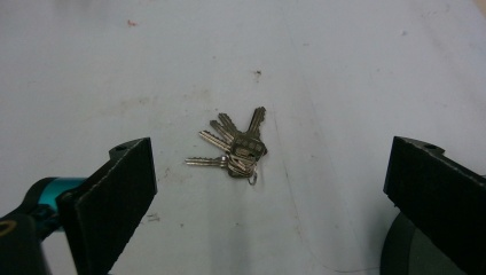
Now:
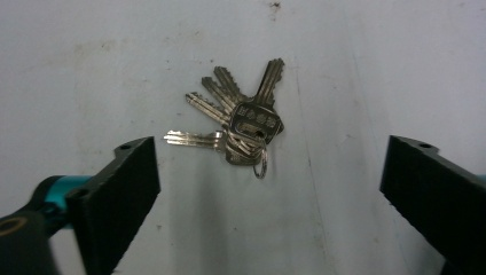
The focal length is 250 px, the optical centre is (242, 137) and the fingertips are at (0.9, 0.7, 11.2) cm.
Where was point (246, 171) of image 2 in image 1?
[243, 182]
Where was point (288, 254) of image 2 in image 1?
[276, 240]
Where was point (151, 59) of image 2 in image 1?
[174, 109]
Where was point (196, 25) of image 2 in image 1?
[205, 86]
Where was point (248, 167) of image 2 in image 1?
[244, 179]
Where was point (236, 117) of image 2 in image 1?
[235, 145]
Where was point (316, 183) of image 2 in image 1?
[292, 189]
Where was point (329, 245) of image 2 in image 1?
[304, 232]
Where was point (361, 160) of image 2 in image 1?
[322, 172]
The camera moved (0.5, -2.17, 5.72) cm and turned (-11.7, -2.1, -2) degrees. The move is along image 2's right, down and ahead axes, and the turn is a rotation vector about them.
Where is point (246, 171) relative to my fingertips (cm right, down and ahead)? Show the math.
Match in image 1: (243, 182)
Lens distortion: small
Corrected for the turn = (243, 182) rotated by (11.7, 2.1, 2) degrees = (251, 131)
Shift in y = 131 - 171 = -40 px
Pixels from centre = 131 - 137 = -6 px
Depth = (focal length * move down - pixels from centre * move ahead) / shift = (250 * (-2.17) - (-6) * 5.72) / (-40) = (-542.5 - (-34.32)) / (-40) = -508.18 / (-40) = 12.7 cm
Right of the camera = (x - centre x) * depth / focal length = (246 - 242) * 12.7 / 250 = 0.2 cm
Down from the camera = (y - centre y) * depth / focal length = (171 - 137) * 12.7 / 250 = 1.7 cm
Offset = (right, down, depth) - fingertips = (0.2, 1.7, 12.7) - (0.9, 0.7, 11.2) = (-0.7, 1.0, 1.5) cm
Between the fingers? maybe
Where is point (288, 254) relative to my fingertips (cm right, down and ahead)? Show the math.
Match in image 1: (276, 240)
Lens distortion: small
Corrected for the turn = (276, 240) rotated by (11.7, 2.1, 2) degrees = (281, 186)
Shift in y = 186 - 254 = -68 px
Pixels from centre = 186 - 137 = 49 px
Depth = (focal length * move down - pixels from centre * move ahead) / shift = (250 * (-2.17) - 49 * 5.72) / (-68) = (-542.5 - 280.28) / (-68) = -822.78 / (-68) = 12.1 cm
Right of the camera = (x - centre x) * depth / focal length = (288 - 242) * 12.1 / 250 = 2.2 cm
Down from the camera = (y - centre y) * depth / focal length = (254 - 137) * 12.1 / 250 = 5.7 cm
Offset = (right, down, depth) - fingertips = (2.2, 5.7, 12.1) - (0.9, 0.7, 11.2) = (1.3, 5.0, 0.9) cm
Between the fingers? no
